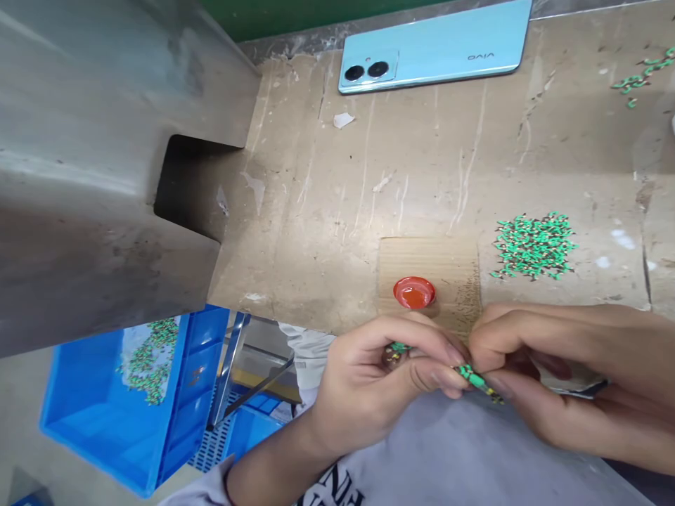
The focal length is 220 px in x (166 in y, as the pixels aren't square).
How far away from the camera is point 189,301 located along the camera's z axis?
29.2 centimetres

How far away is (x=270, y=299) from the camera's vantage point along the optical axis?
26.9 centimetres

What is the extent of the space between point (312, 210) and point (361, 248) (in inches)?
3.18

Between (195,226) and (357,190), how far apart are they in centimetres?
23.4

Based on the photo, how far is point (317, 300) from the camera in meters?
0.246

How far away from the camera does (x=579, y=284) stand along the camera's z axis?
6.24 inches

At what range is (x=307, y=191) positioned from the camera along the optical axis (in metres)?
0.252

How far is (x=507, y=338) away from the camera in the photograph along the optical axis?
0.290ft

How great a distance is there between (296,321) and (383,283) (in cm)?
11.9

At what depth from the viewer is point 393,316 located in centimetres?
12.3

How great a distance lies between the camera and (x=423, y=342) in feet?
0.354

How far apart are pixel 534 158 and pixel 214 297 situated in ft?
1.307

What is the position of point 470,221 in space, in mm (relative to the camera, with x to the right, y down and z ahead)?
(121, -38, 190)

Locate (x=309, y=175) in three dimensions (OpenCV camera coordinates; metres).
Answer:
(-0.030, -0.115, 0.251)

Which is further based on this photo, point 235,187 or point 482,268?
point 235,187

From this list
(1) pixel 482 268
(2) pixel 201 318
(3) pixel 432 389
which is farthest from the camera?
(2) pixel 201 318

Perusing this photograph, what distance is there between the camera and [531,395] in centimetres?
8.4

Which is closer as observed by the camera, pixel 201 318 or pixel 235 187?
pixel 235 187

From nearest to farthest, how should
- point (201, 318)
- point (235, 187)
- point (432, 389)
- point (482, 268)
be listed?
point (432, 389) < point (482, 268) < point (235, 187) < point (201, 318)

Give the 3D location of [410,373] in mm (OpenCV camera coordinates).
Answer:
(42, 91, 121)

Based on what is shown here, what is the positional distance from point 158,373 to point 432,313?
3.072 feet

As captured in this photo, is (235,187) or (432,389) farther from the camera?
(235,187)

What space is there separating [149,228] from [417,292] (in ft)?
0.846
